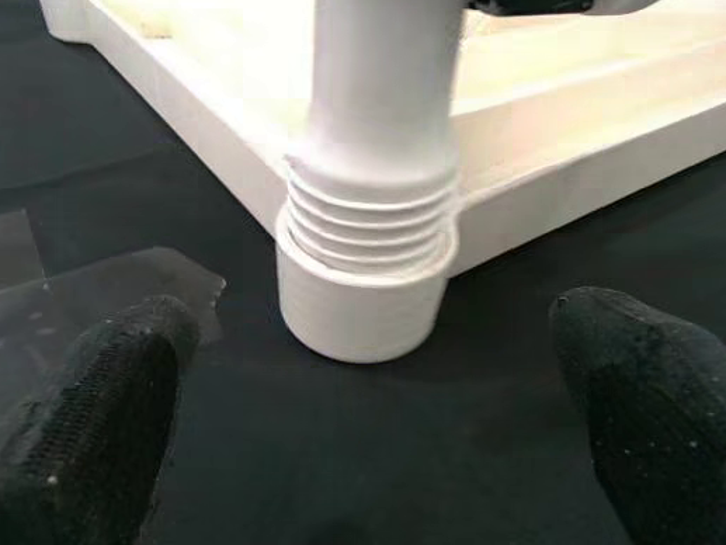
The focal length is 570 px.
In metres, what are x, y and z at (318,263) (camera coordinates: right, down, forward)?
(-0.012, -0.003, 0.156)

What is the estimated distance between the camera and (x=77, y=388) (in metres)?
0.068

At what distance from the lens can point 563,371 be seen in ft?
0.322

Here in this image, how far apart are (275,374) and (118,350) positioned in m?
0.101

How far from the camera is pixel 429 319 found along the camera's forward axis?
177 mm

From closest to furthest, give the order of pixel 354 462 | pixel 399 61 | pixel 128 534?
1. pixel 128 534
2. pixel 399 61
3. pixel 354 462

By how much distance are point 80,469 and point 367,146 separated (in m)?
0.098

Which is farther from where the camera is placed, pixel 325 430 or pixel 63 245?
pixel 63 245

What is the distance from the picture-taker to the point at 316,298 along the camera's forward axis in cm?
16.1

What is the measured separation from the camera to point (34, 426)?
0.063 meters

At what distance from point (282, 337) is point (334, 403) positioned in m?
0.029

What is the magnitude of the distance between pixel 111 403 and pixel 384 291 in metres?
0.095

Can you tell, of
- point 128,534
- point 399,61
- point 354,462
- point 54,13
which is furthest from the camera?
point 54,13

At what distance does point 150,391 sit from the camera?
0.254 ft

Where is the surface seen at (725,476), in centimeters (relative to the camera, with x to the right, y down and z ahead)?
(3.9, 2.2, 6.4)

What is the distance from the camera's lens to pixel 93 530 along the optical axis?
0.063 meters

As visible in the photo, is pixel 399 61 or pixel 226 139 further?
pixel 226 139

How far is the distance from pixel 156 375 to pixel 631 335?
65mm

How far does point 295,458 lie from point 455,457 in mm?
44

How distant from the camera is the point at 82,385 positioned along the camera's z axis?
0.225 feet

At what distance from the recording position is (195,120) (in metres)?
0.240

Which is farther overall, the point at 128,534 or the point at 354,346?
the point at 354,346

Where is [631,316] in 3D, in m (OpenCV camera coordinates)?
(0.038, 0.006, 0.083)
